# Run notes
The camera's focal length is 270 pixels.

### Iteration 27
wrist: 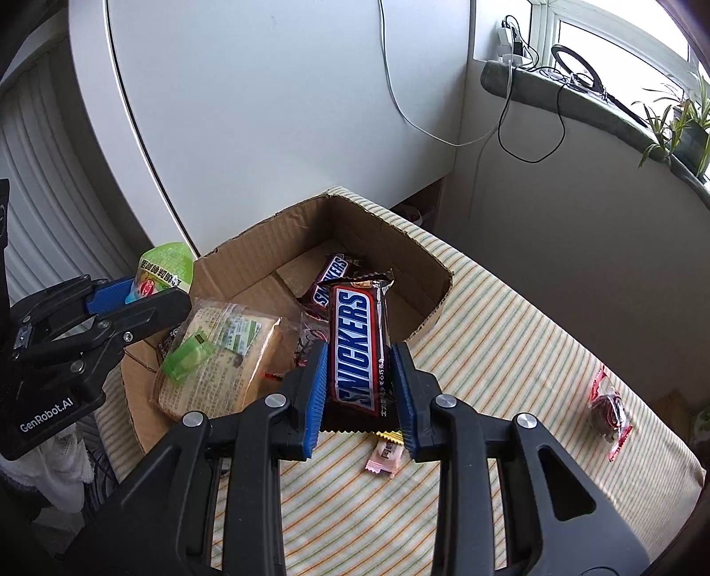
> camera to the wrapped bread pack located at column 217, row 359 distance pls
~17.7 cm
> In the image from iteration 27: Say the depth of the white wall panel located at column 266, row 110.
~26.2 cm
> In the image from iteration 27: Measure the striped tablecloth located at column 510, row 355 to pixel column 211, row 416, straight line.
~25.0 cm

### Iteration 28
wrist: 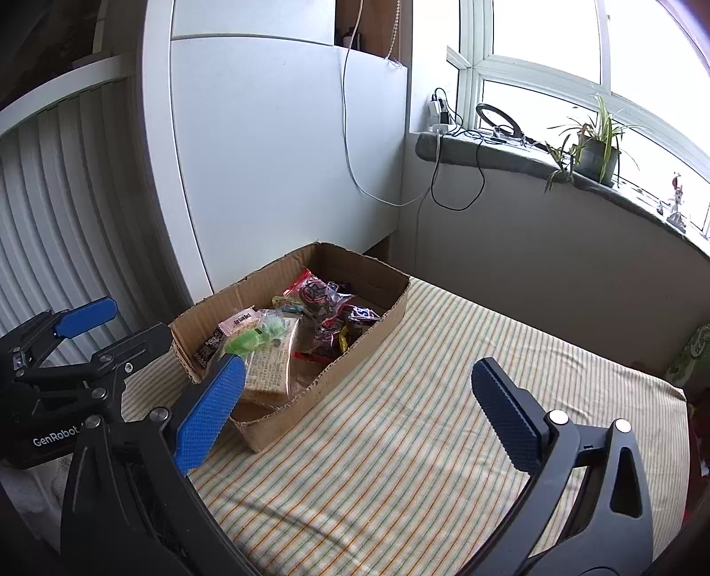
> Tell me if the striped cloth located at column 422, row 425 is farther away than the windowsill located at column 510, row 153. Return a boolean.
false
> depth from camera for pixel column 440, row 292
~40.7 cm
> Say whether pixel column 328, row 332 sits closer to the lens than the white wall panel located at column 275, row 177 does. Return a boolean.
true
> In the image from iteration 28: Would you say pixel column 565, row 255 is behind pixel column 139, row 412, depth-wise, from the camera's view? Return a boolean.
true
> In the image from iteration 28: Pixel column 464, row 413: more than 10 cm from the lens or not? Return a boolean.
true
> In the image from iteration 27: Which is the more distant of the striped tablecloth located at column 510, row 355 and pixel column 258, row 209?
pixel column 258, row 209
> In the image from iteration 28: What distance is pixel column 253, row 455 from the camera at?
~20.2 cm
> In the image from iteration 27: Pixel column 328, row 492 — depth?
~15.3 cm
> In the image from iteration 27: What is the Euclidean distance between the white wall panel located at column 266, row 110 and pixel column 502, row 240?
~61.1 cm
